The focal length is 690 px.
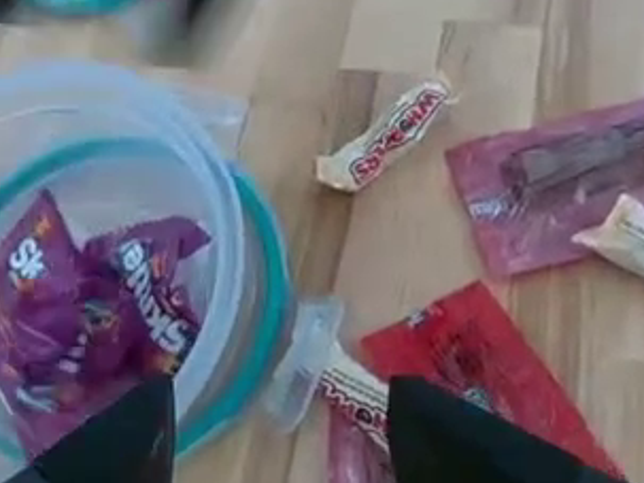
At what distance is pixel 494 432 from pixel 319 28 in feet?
0.991

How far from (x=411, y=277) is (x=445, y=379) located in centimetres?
4.6

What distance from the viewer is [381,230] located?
0.310 metres

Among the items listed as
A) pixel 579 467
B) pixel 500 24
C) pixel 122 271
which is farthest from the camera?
pixel 500 24

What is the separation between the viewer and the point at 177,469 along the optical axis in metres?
0.279

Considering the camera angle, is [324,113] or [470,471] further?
[324,113]

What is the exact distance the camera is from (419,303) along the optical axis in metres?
0.297

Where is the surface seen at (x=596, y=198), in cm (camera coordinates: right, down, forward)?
(11.2, -1.7, 30.6)

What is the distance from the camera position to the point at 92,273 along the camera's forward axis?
25.8cm

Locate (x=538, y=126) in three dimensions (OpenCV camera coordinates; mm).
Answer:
(94, -50, 324)

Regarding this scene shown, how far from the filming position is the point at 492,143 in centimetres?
32.1

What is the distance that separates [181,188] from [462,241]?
12.8cm

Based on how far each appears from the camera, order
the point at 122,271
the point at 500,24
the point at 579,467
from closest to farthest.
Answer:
the point at 579,467
the point at 122,271
the point at 500,24

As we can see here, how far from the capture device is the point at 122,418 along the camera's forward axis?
0.084 metres

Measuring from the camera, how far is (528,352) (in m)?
0.281

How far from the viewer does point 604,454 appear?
0.876 ft

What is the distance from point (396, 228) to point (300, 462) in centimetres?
10.9

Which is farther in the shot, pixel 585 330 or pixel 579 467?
pixel 585 330

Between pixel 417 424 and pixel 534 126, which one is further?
pixel 534 126

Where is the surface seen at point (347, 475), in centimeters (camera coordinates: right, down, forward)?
(0.9, 9.1, 26.5)

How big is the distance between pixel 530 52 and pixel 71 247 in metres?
0.228

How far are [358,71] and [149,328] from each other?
0.169m

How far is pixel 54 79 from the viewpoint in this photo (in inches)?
10.04
